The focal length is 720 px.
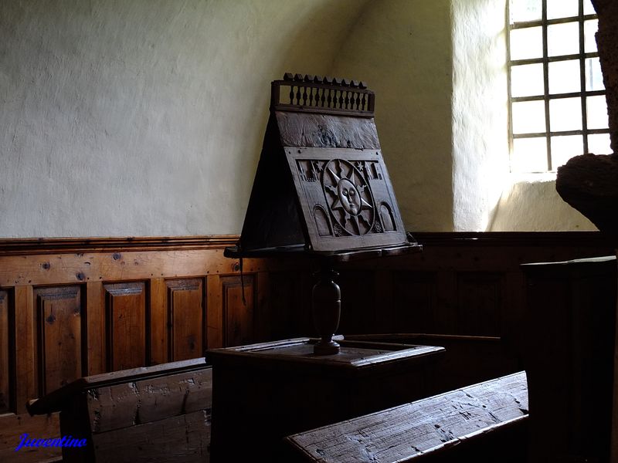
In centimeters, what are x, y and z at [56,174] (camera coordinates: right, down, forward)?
(-139, -31, 397)

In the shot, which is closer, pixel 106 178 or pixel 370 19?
pixel 106 178

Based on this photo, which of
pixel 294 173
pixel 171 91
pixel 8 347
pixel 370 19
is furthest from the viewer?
pixel 370 19

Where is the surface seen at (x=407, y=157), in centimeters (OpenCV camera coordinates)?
(74, -55, 543)

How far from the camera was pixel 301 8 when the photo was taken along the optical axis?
5.03 meters

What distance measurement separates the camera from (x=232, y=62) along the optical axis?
15.9 feet

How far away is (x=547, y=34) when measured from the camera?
17.6ft

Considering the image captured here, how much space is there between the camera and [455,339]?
391 cm

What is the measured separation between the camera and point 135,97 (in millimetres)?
4340

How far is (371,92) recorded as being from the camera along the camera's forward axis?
327 cm

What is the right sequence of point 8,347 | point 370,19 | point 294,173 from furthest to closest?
point 370,19 → point 8,347 → point 294,173

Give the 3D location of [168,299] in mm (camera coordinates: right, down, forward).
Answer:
(-894, 433, 4590)

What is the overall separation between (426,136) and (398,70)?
0.56 metres

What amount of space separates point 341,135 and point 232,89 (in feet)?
6.65

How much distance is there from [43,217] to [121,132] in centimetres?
72

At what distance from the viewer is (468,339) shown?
3873 millimetres

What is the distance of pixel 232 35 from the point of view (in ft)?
15.6

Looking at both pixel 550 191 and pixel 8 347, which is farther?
pixel 550 191

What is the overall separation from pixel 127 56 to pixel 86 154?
0.63 m

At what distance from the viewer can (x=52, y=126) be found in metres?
3.94

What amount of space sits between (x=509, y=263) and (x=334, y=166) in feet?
7.95

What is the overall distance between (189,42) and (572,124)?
2804mm

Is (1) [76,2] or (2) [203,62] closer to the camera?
(1) [76,2]
